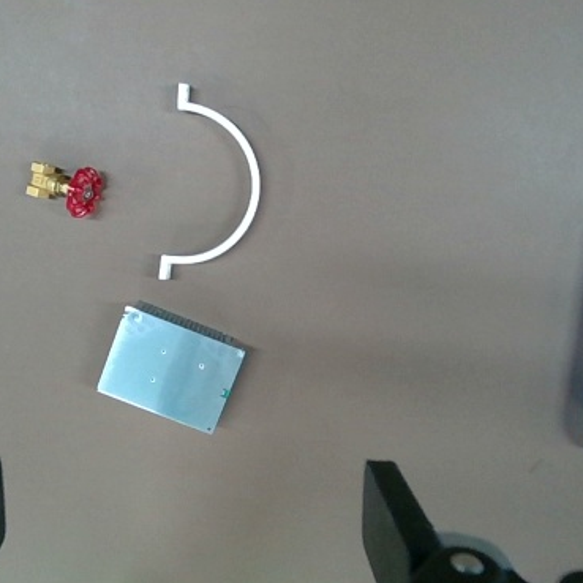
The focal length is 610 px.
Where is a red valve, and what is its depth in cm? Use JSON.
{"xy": [87, 184], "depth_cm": 61.1}
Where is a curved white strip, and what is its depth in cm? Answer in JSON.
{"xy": [187, 105], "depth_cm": 61.1}
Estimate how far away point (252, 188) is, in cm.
61.7
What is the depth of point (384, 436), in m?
0.667
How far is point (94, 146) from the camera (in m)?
0.636
